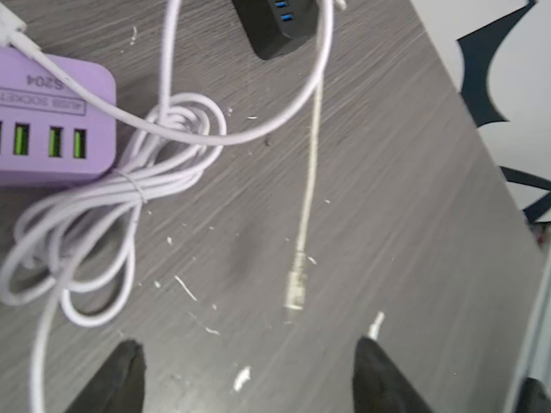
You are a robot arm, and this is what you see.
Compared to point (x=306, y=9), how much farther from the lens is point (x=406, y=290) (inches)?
It's 2.7 inches deeper.
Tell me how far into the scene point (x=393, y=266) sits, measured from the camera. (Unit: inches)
About 12.9 inches from the camera.
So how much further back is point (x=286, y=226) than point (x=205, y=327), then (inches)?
About 1.9 inches further away.
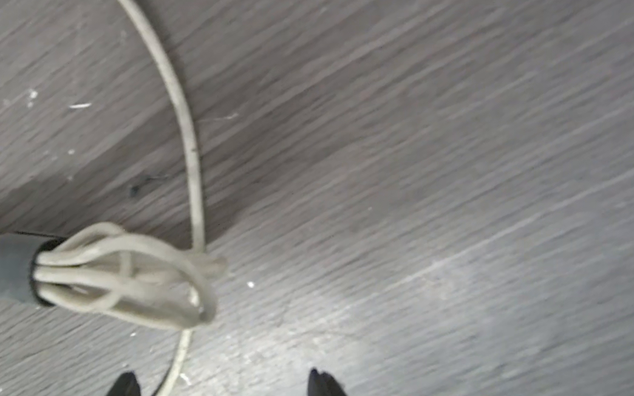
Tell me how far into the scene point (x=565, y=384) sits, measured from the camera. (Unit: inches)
About 5.7 inches from the camera.
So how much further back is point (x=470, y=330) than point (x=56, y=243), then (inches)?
About 1.0 inches further away.
